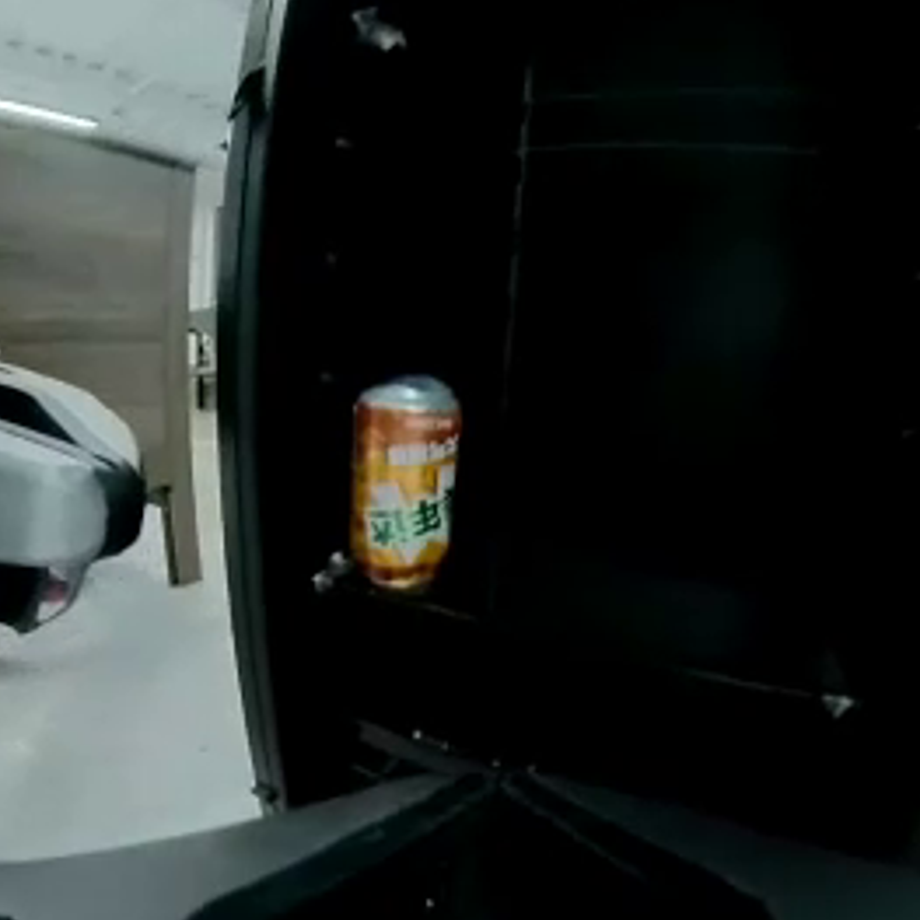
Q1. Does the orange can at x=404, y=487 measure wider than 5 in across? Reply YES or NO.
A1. NO

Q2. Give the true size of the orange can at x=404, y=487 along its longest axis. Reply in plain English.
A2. The estimate for the length of the orange can at x=404, y=487 is 4.9 in.

